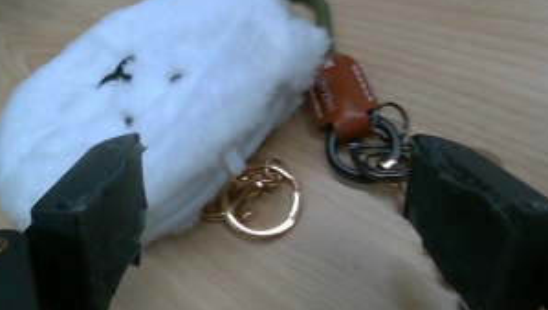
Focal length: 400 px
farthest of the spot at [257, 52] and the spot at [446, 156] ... The spot at [257, 52].
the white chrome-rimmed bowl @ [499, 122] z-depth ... Can't see any white chrome-rimmed bowl.
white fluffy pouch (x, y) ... [158, 90]
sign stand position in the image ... Not in frame.
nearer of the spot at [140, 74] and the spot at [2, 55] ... The spot at [140, 74].
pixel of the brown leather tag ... [338, 90]
